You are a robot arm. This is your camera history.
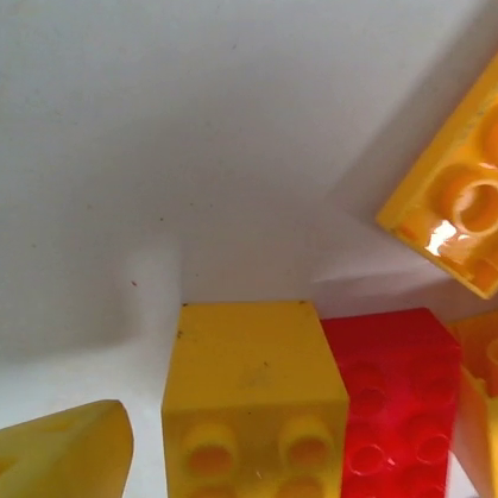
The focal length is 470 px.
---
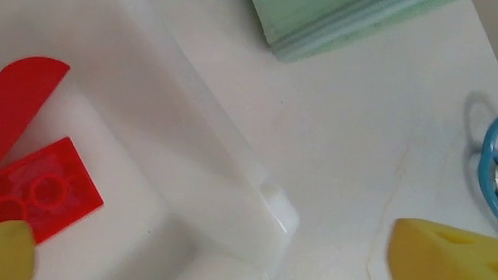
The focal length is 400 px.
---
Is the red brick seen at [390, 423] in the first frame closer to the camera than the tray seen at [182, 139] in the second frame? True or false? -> True
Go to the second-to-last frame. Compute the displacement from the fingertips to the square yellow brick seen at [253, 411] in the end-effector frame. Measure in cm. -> Left 1.1 cm; up 1.4 cm; back 1.1 cm
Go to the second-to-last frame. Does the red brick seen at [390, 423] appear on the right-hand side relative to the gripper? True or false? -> True
